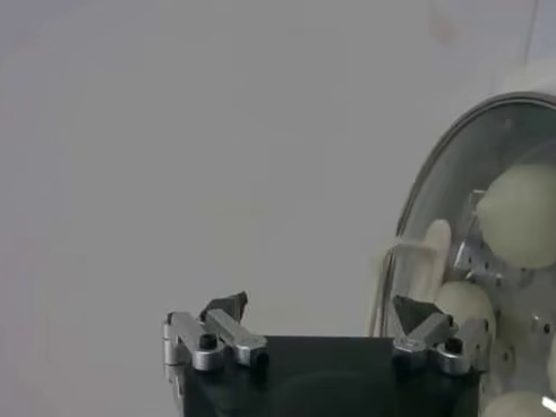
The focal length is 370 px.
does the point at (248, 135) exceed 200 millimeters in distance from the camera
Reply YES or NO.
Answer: YES
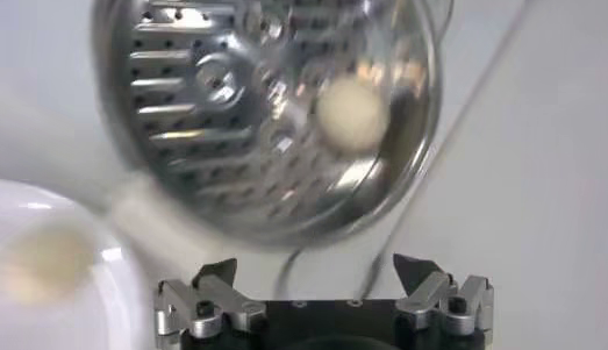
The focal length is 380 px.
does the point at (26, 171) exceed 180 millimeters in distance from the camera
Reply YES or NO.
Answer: YES
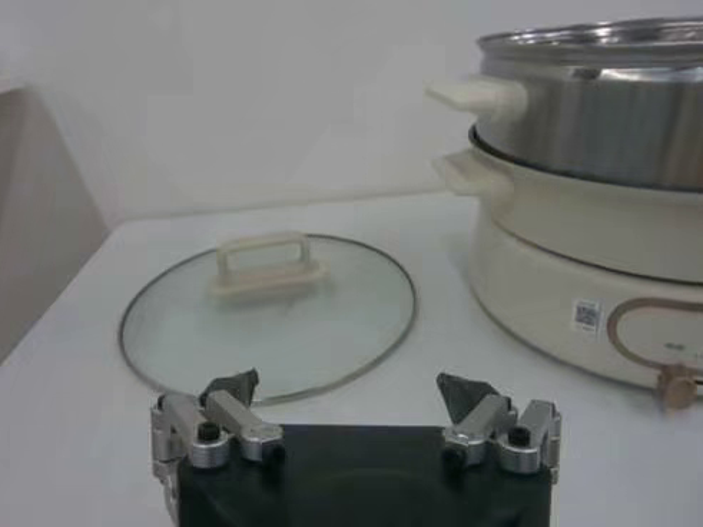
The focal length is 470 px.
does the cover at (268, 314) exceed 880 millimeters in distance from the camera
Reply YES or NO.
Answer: NO
